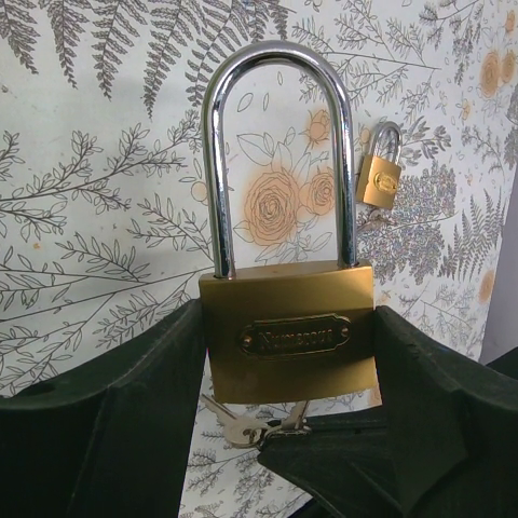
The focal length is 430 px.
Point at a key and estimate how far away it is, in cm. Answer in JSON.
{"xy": [243, 431], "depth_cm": 18.4}
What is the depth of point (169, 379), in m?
0.104
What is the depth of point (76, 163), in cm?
15.9
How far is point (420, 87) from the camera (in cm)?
30.9
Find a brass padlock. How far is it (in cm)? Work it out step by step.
Position in the image: (288, 326)
Endpoints: (256, 44), (300, 399)
Span in the image = √((300 - 256)² + (399 - 44)²) = 358 px
Real span ≈ 11.4 cm
Distance from the camera = focal length · real span / span in the image = 430 · 11.4 / 358 = 13.7 cm
